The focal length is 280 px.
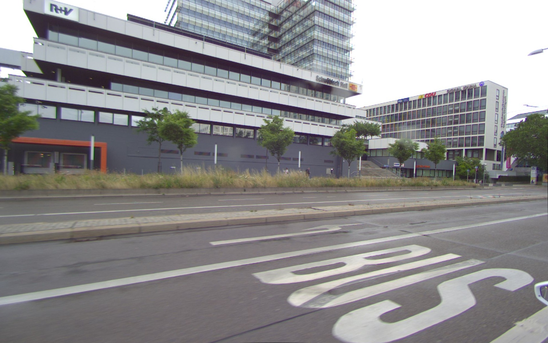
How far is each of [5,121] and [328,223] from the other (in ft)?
61.7

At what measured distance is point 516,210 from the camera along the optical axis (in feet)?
41.5

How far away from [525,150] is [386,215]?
249 ft

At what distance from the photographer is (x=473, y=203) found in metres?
15.1

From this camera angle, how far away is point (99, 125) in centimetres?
3405

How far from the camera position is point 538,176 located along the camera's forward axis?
61.2 m

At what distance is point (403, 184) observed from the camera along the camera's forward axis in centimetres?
3155

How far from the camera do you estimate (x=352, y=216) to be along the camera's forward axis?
967cm

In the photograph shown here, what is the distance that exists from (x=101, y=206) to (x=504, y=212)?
16.5m

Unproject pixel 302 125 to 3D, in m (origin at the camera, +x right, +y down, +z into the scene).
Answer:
(4.53, -7.91, 48.32)

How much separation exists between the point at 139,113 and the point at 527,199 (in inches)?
1617

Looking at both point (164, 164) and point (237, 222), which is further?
point (164, 164)

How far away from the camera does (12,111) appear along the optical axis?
52.8ft

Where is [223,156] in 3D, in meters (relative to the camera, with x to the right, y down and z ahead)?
(-7.95, -2.49, 42.46)

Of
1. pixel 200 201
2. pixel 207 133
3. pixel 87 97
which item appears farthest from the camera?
pixel 207 133

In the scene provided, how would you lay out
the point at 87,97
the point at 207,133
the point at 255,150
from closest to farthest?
1. the point at 87,97
2. the point at 207,133
3. the point at 255,150

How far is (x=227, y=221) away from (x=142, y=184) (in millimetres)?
12213

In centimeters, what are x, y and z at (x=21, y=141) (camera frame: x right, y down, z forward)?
(-2752, -338, 3036)

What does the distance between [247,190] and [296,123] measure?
29.0m

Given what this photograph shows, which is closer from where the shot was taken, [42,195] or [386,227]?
[386,227]

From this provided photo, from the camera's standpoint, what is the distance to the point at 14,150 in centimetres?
3011

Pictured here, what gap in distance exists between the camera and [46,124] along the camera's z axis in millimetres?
31405

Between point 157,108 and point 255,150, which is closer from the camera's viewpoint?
point 157,108
